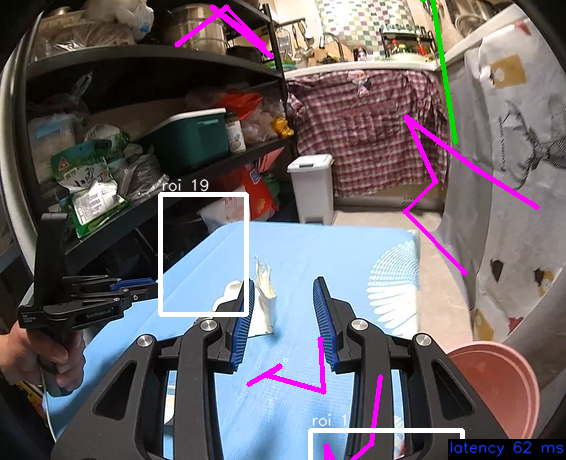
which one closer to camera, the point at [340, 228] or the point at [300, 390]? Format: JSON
{"result": "point at [300, 390]"}
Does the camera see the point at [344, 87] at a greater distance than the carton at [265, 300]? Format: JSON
{"result": true}
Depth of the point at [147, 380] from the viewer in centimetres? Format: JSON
{"result_cm": 4.2}
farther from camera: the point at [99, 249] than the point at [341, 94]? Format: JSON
{"result": false}
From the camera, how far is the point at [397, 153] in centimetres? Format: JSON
{"result_cm": 92.8}
